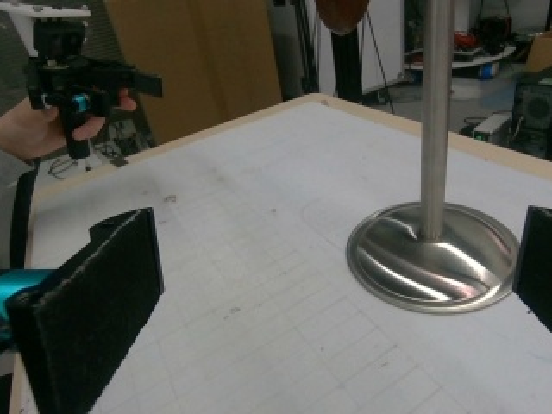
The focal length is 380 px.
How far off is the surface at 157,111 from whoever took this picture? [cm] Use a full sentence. The camera is separated from the surface at 157,111 by 205.7 centimetres.
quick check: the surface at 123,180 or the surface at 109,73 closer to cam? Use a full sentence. Out of the surface at 123,180 and the surface at 109,73, closest to the camera is the surface at 109,73.
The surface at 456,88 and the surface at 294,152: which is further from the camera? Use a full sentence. Between the surface at 456,88 and the surface at 294,152, the more distant from the lens is the surface at 456,88.
